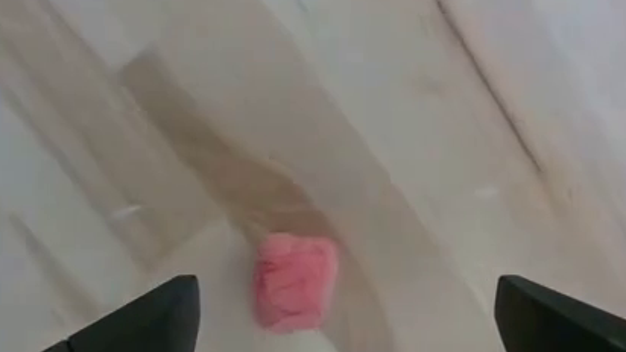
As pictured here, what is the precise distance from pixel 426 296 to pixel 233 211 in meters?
0.063

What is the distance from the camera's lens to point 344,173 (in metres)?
0.141

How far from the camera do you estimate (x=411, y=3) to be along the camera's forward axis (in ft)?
0.459

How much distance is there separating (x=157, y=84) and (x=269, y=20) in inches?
1.35

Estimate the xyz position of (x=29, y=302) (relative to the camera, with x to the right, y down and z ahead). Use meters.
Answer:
(-0.077, 0.035, 0.132)

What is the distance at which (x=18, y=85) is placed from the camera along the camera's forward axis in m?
0.129

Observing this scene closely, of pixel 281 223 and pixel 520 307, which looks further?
pixel 281 223

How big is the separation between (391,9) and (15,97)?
102mm

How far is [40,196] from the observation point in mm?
131

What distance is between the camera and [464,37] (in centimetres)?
14.3

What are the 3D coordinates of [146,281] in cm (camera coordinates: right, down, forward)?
(-4.6, 2.9, 13.6)

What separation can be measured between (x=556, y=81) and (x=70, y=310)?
15.3cm

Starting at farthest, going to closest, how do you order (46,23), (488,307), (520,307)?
(488,307) > (46,23) > (520,307)

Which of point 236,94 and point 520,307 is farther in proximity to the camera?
point 236,94

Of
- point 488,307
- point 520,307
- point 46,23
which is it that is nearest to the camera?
point 520,307

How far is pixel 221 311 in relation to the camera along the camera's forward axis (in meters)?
0.139

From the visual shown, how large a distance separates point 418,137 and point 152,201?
7.6 centimetres

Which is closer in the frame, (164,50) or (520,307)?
(520,307)

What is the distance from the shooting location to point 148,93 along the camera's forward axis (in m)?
0.133

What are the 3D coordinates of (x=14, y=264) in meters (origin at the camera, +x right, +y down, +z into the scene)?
(-0.080, 0.024, 0.131)

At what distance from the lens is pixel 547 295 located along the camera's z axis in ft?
0.308

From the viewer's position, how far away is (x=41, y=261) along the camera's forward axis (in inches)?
5.20
